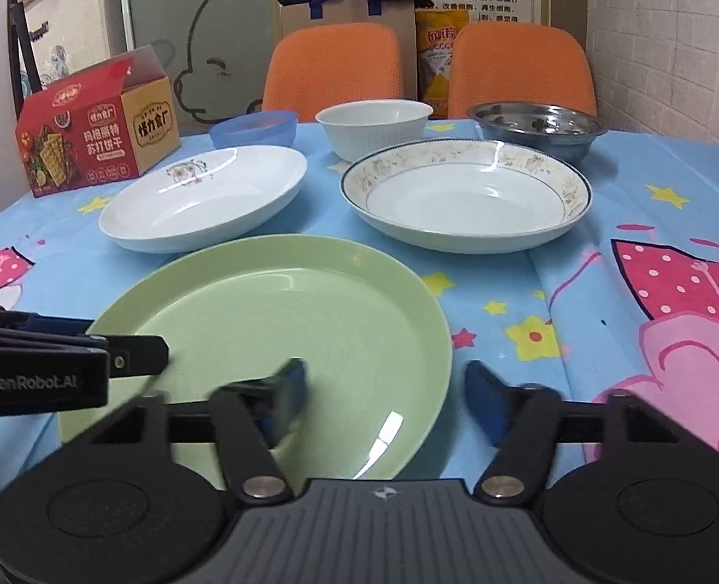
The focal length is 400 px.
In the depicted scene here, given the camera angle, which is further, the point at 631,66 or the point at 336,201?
the point at 631,66

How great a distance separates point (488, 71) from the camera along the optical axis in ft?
2.61

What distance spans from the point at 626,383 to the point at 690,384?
45mm

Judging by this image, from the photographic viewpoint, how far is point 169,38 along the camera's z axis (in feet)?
4.21

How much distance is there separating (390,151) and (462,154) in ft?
0.21

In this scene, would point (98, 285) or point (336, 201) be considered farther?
point (336, 201)

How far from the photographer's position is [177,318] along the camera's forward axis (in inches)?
8.21

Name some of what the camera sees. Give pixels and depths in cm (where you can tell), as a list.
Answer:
- white bowl [375, 127]: 32.4 cm
- steel bowl [538, 129]
- red cracker box [99, 140]: 40.1 cm
- blue bowl [254, 129]
- green plate [279, 329]: 19.6 cm
- gold-rimmed plate [465, 192]: 30.1 cm

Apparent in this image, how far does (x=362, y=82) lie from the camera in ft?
2.72

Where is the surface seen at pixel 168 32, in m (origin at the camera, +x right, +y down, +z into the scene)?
(-0.797, -1.024, 1.267)

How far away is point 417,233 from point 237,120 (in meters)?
0.32

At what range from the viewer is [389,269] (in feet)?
0.66

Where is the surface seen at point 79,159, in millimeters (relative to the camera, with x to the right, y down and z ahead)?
(-365, -163, 415)

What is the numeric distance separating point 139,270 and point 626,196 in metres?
0.39

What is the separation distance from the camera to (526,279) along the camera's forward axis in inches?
8.31

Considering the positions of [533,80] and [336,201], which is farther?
[533,80]

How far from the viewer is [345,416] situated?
0.500ft

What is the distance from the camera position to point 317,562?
4.3cm
